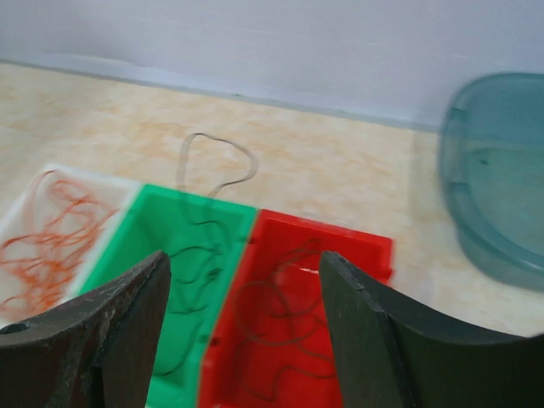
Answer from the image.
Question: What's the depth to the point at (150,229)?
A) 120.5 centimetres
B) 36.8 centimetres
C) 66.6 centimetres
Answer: B) 36.8 centimetres

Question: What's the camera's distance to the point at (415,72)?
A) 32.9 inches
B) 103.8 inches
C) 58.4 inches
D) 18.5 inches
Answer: D) 18.5 inches

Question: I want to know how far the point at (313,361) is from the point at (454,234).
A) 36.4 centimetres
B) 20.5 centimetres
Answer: B) 20.5 centimetres

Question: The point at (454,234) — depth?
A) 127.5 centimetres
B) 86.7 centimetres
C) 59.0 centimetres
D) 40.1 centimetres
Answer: D) 40.1 centimetres

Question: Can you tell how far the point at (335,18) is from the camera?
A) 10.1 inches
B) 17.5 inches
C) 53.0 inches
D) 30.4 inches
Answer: B) 17.5 inches

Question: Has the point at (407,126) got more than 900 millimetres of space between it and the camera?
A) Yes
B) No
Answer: B) No

